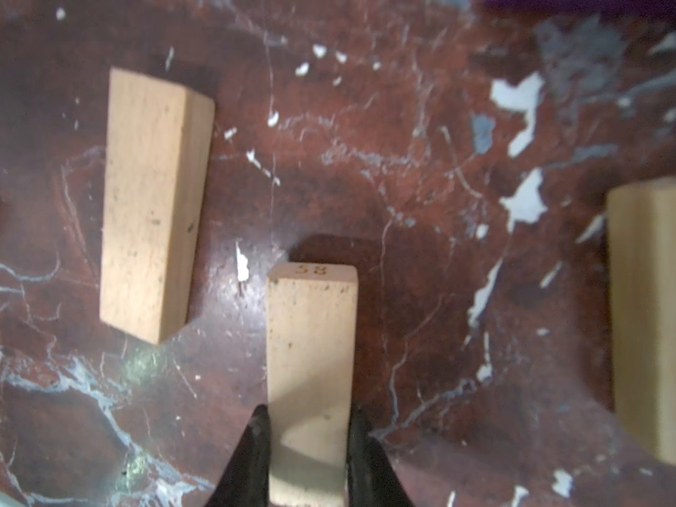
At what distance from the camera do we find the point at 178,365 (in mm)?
107

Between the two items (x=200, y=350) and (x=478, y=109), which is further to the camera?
(x=200, y=350)

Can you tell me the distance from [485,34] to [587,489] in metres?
0.12

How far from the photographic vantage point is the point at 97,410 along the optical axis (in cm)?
12.0

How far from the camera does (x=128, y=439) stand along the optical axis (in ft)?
0.40

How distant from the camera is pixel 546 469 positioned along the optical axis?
95mm

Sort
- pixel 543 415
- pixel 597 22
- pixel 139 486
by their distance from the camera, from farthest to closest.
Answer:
pixel 139 486 > pixel 543 415 > pixel 597 22

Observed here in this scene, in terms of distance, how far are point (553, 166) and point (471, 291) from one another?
3.5 cm

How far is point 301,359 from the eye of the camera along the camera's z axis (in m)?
0.08

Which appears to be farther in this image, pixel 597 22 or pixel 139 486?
pixel 139 486

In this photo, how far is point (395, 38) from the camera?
2.97 inches

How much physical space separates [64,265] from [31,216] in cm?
2.2

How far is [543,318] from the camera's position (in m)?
0.09

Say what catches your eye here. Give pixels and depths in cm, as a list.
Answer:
- wood brick (311, 342): 7.9 cm

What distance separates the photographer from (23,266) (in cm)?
10.9

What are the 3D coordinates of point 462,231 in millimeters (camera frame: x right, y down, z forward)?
(34, -6, 83)

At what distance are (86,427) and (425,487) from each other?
153 mm

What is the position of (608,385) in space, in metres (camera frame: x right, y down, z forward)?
(0.073, 0.034, 0.088)
